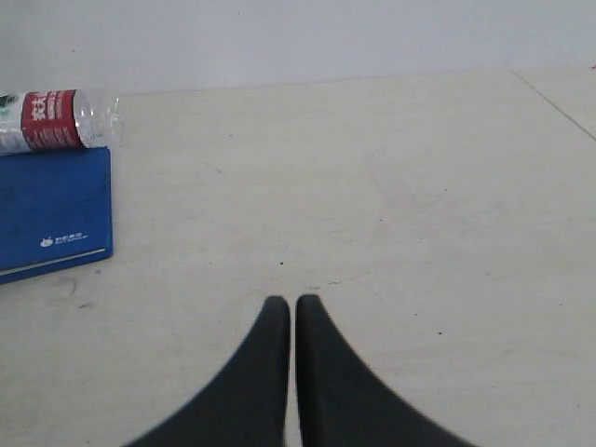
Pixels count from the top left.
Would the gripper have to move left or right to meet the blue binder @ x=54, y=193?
Left, no doubt.
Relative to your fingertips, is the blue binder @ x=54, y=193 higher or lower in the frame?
In the frame, the blue binder @ x=54, y=193 appears higher than the fingertips.
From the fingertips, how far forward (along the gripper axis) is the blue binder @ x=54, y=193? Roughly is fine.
Around 12 in forward.
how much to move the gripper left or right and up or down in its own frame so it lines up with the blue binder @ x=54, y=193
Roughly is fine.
The gripper should go 9 in left and 3 in down.
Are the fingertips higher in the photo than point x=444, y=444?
Yes.
